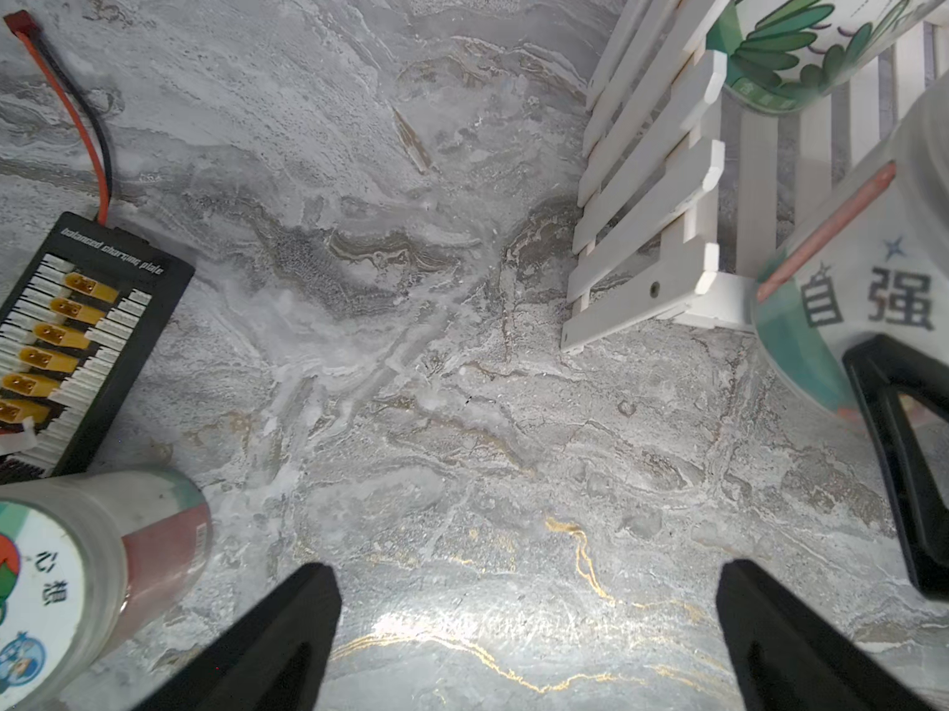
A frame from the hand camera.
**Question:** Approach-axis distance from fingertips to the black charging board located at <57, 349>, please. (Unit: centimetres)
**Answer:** 14.3

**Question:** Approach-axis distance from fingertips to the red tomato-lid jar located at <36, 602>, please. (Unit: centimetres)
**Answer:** 4.0

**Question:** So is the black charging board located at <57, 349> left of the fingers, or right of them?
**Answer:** left

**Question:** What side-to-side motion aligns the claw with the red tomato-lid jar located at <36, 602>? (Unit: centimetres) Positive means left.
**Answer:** 18.9

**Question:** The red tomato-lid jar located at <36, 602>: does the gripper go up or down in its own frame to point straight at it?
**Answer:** down

